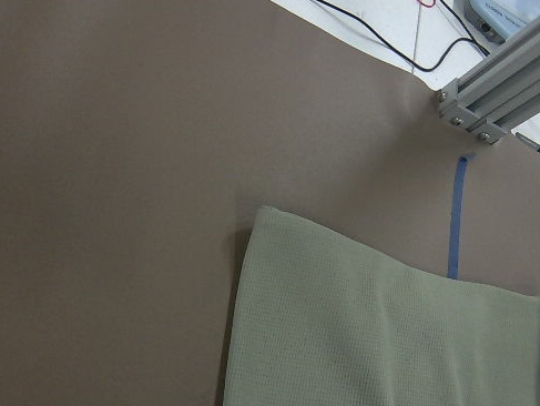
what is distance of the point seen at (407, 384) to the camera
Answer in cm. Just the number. 35.0
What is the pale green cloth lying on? A brown surface
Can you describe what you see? A pale green textured cloth lies on a brown surface marked with a blue strip, with a metal bar, some cables and part of a pale device in the top right corner.
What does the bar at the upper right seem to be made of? It seems to be made of metal, probably aluminium.
